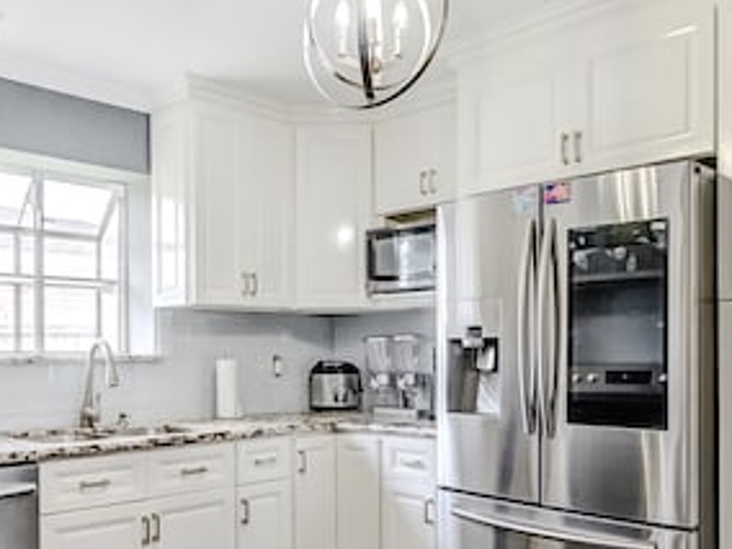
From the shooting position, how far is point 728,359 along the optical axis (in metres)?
2.47

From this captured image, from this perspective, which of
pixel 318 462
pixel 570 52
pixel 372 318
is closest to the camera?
pixel 570 52

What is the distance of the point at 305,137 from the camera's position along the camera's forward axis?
156 inches

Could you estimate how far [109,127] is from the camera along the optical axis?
11.8 feet

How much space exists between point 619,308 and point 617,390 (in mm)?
262

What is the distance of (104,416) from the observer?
339 centimetres

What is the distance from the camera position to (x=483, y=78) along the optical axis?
124 inches

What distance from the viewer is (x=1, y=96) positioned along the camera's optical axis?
321 cm

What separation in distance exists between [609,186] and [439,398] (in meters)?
0.98

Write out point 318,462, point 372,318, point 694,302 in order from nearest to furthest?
point 694,302
point 318,462
point 372,318

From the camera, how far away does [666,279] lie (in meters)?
2.46

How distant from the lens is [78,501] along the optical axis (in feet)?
8.65

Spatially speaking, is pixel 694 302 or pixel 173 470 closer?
pixel 694 302

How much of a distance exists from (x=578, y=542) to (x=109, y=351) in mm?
2016

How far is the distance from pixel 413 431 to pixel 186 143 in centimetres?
165

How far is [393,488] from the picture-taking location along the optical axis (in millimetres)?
3328

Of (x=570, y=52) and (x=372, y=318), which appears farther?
(x=372, y=318)

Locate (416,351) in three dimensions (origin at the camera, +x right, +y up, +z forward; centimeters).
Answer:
(24, -39, 386)

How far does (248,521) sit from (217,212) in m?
1.41

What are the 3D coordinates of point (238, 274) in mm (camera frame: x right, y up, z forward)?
(-613, -8, 3643)

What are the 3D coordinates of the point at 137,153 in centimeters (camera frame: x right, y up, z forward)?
(-110, 57, 368)

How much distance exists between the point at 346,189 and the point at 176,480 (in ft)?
5.62
